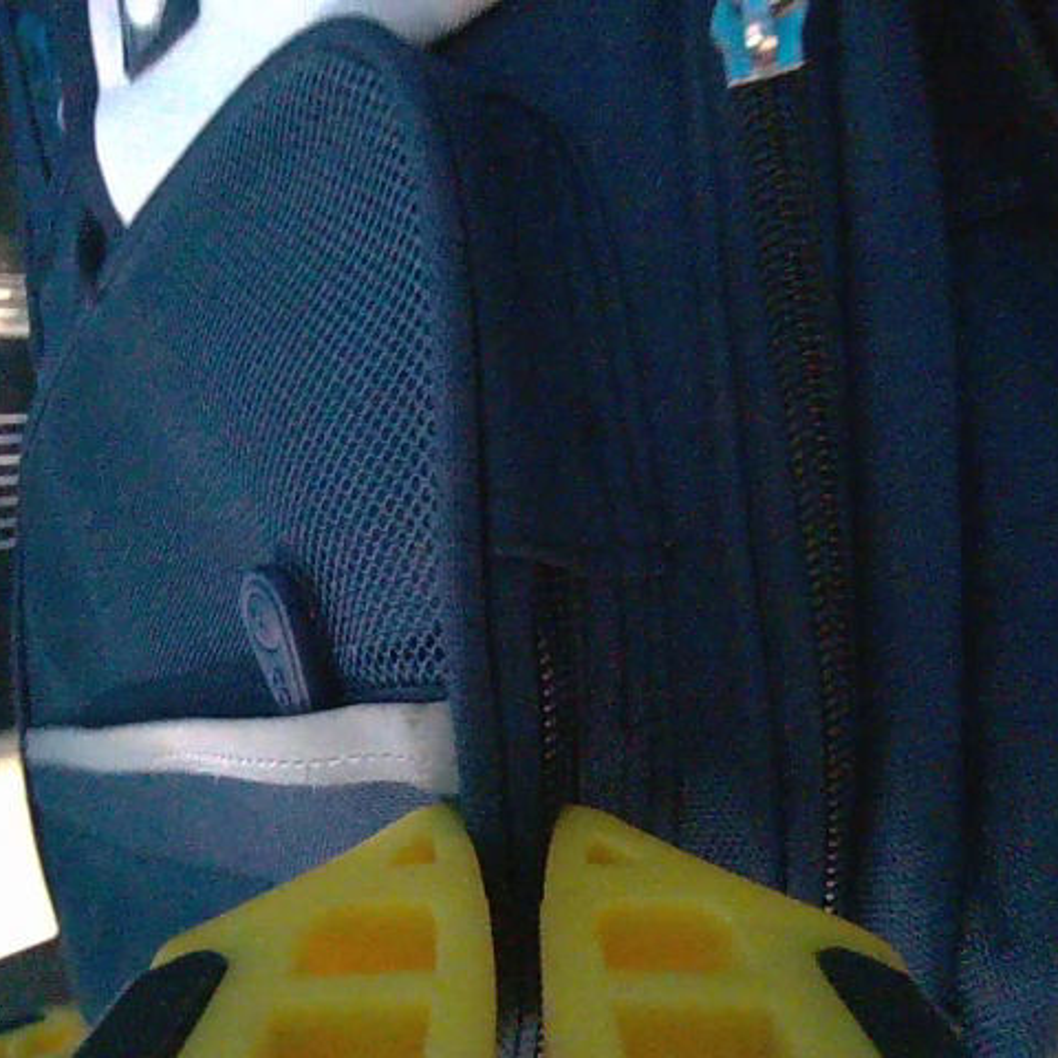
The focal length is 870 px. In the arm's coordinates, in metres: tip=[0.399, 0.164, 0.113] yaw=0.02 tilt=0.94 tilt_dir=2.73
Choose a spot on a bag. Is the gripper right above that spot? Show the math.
Bag: at (549, 419)
Going straight down, the gripper lands at: (643, 808)
Gap right in the picture ≈ -0.001 m
Gap up in the picture ≈ 0.047 m
Picture right, in the arm's axes = (cos(yaw), sin(yaw)) = (cos(0.02), sin(0.02)) = (1.000, 0.020)
Picture up, in the arm's axes = (-sin(yaw), cos(yaw)) = (-0.020, 1.000)
Move = gap right × picture right + gap up × picture up = -0.001 × (1.000, 0.020) + 0.047 × (-0.020, 1.000) = (-0.002, 0.047) m
Goal = tip + move = (0.399, 0.164) + (-0.002, 0.047) = (0.397, 0.211) m
Length of the move = √((-0.002)² + 0.047²) = 0.047 m
Lined up (within 0.02 m)? 0.047 ≥ 0.02, so no
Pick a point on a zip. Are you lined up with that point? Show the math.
Zip: at (807, 380)
Going straight down, the gripper lands at: (643, 808)
Gap right in the picture ≈ 0.015 m
Gap up in the picture ≈ 0.051 m
Picture right, in the arm's axes = (cos(yaw), sin(yaw)) = (cos(0.02), sin(0.02)) = (1.000, 0.020)
Picture up, in the arm's axes = (-sin(yaw), cos(yaw)) = (-0.020, 1.000)
Move = gap right × picture right + gap up × picture up = 0.015 × (1.000, 0.020) + 0.051 × (-0.020, 1.000) = (0.014, 0.051) m
Goal = tip + move = (0.399, 0.164) + (0.014, 0.051) = (0.413, 0.215) m
Length of the move = √(0.014² + 0.051²) = 0.053 m
Lined up (within 0.02 m)? 0.053 ≥ 0.02, so no
